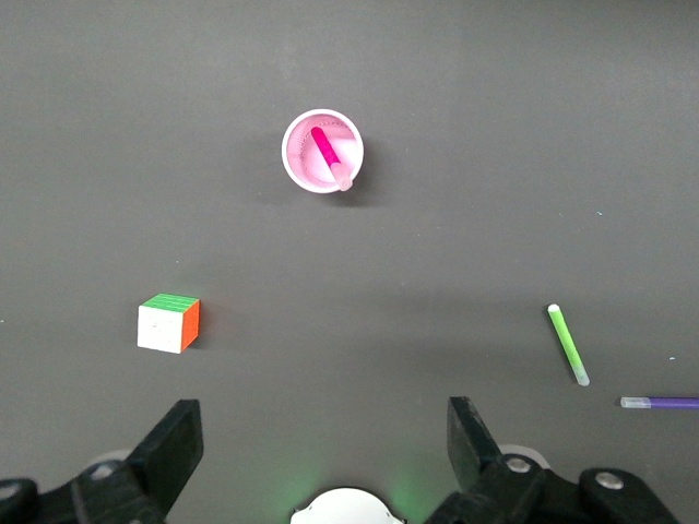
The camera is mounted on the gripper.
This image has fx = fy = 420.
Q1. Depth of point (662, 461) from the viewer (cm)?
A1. 63.8 cm.

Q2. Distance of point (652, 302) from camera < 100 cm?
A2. Yep.

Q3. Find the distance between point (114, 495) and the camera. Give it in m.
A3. 0.098 m.

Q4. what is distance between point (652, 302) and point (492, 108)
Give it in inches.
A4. 13.8 in.

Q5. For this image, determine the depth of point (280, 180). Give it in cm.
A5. 57.2 cm.

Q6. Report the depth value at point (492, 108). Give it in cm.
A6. 53.5 cm.

